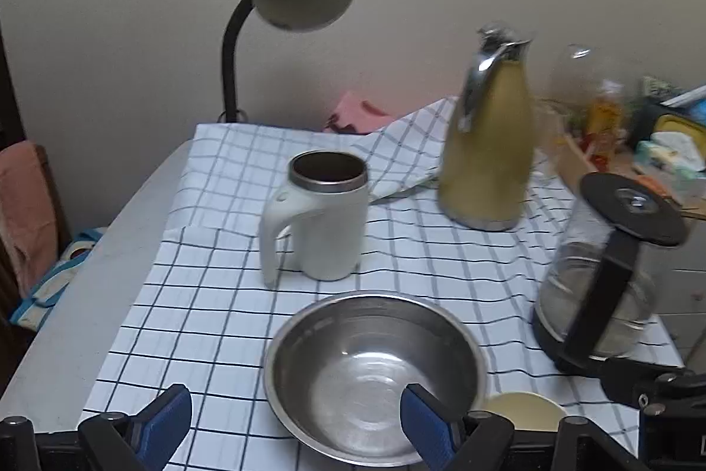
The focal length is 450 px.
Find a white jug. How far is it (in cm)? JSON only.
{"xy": [323, 199], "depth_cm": 43.9}
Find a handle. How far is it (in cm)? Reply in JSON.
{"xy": [290, 201], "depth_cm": 44.7}
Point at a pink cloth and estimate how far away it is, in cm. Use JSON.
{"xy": [26, 229], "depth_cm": 90.5}
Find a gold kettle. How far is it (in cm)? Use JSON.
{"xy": [487, 148], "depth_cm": 52.6}
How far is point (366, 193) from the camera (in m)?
0.46
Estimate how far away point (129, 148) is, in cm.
98.9
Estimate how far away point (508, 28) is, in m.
0.45
